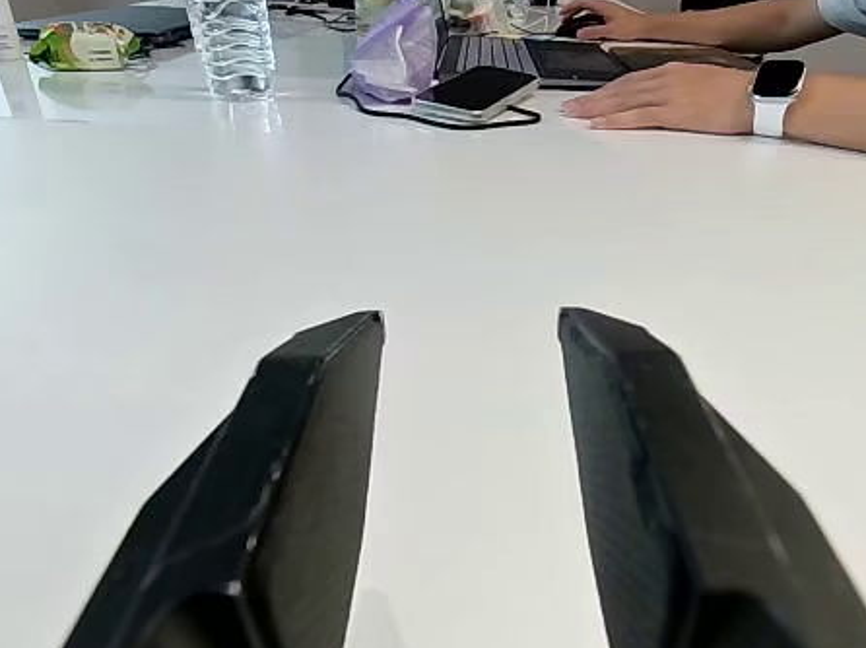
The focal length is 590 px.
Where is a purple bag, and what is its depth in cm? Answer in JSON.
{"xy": [397, 55], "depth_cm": 56.1}
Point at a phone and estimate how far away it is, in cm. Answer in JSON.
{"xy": [505, 84], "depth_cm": 60.7}
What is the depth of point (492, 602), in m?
0.156
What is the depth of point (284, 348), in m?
0.080
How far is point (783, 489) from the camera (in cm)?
6.1
